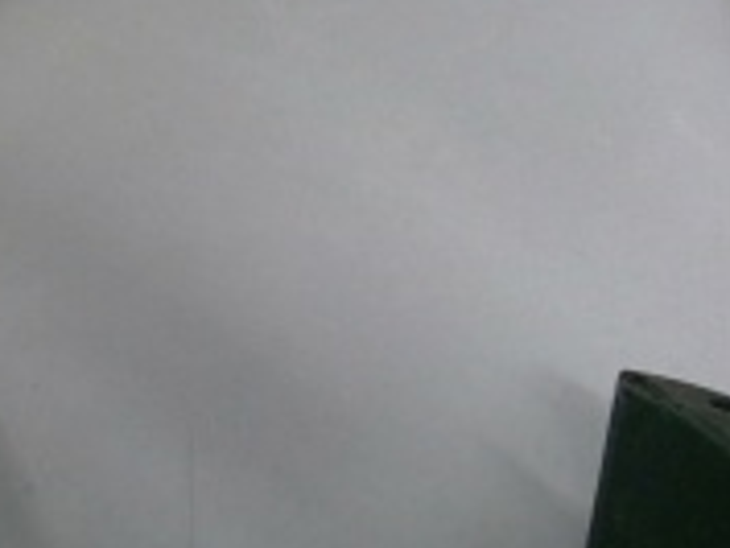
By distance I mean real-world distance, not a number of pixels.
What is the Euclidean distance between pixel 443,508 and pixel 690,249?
Approximately 5.5 centimetres.
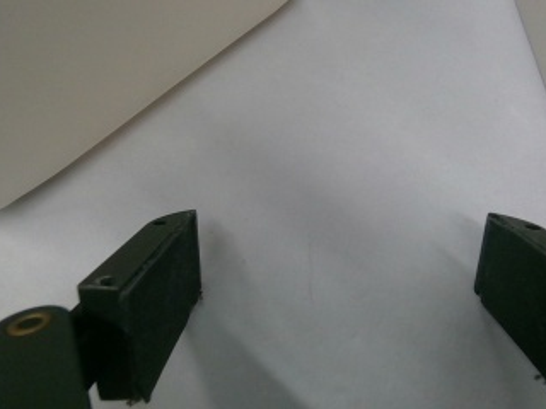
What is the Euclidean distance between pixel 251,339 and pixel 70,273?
Approximately 5.7 centimetres.
